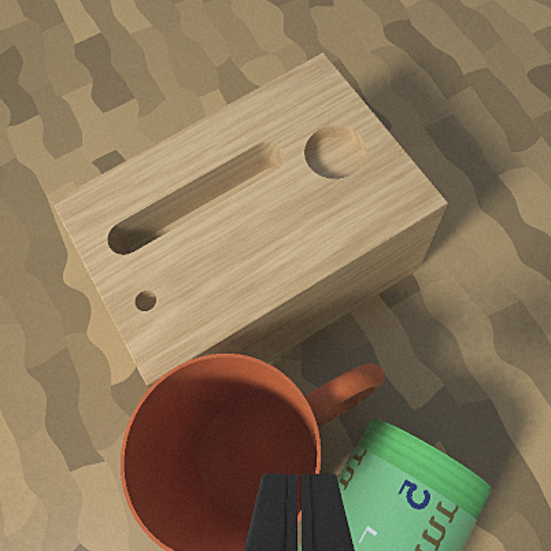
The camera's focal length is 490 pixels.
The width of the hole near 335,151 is 0.029 m.
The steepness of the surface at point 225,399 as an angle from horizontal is 85 deg.
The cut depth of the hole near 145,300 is 0.008 m.
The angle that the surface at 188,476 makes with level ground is 86 deg.
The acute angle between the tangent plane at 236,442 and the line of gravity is 90 deg.
